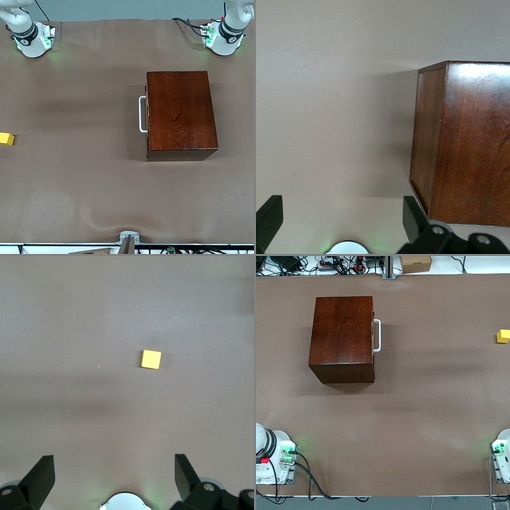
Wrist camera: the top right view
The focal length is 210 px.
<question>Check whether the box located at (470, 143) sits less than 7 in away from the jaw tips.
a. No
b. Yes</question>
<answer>a</answer>
